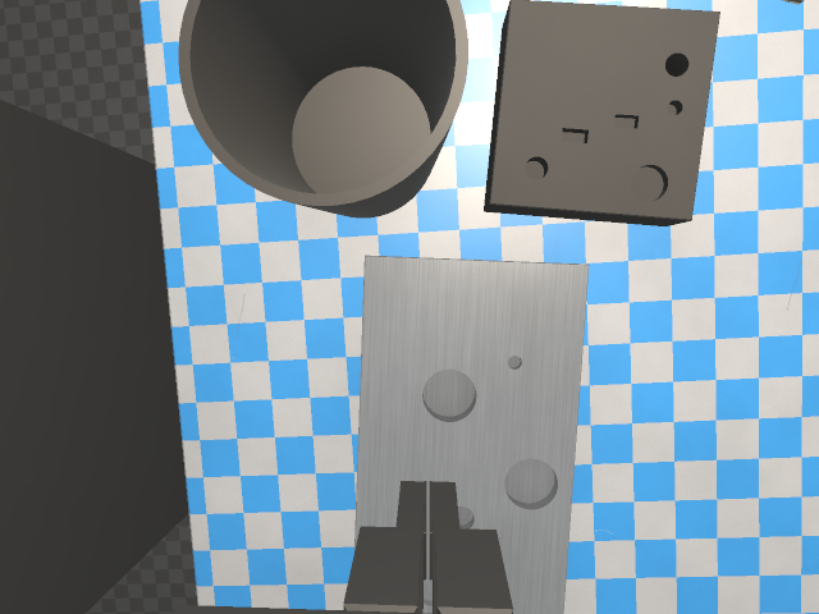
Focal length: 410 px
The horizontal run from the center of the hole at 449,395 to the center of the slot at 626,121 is 148 mm.
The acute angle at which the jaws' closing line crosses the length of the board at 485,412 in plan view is 87°.
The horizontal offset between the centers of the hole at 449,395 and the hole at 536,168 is 113 mm.
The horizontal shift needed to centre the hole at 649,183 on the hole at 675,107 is 34 mm.
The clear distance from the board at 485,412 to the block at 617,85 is 22 mm.
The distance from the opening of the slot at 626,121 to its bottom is 3 mm.
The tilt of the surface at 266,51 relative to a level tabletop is 84°.
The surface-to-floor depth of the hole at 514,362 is 4 mm.
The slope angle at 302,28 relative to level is 84°.
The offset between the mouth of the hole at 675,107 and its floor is 4 mm.
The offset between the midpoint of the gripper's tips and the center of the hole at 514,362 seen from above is 62 mm.
